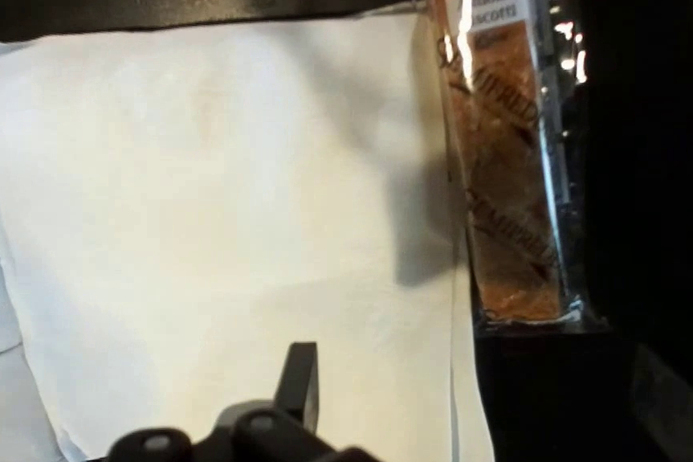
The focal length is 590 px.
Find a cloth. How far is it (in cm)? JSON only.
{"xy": [209, 169], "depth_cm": 19.7}
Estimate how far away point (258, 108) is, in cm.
18.5
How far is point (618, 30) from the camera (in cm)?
16.3
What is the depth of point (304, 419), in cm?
12.6
